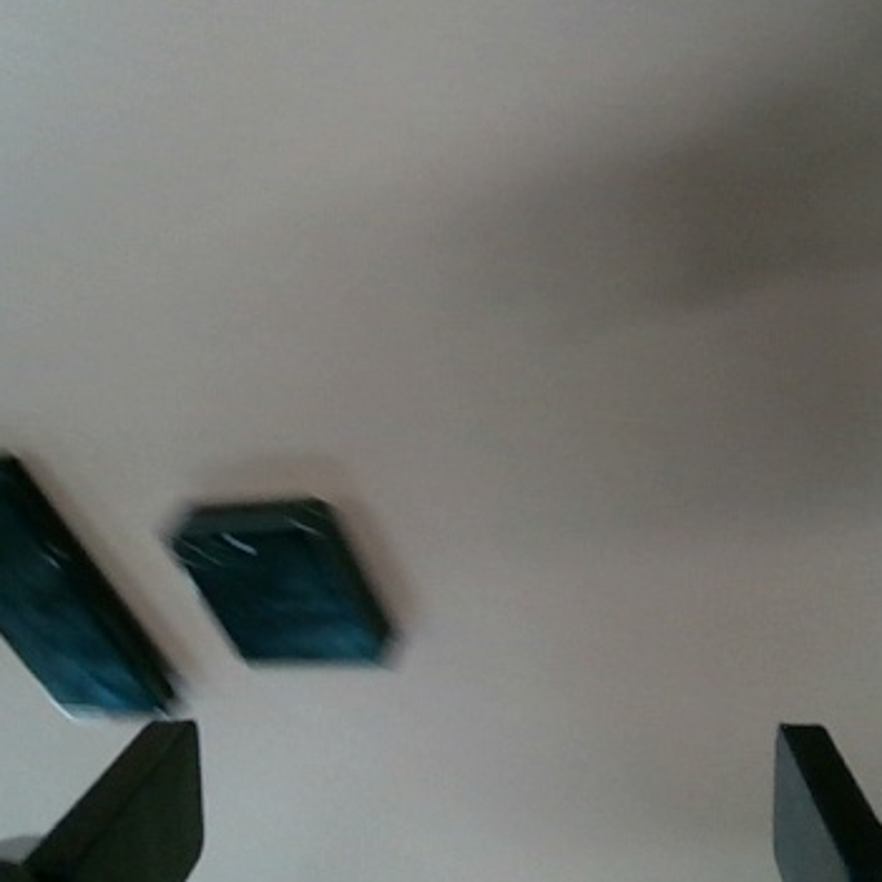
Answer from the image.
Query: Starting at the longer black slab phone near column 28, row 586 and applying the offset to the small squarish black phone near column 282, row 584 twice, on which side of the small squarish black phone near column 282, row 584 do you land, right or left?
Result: right
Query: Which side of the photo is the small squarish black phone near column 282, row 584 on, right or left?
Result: left
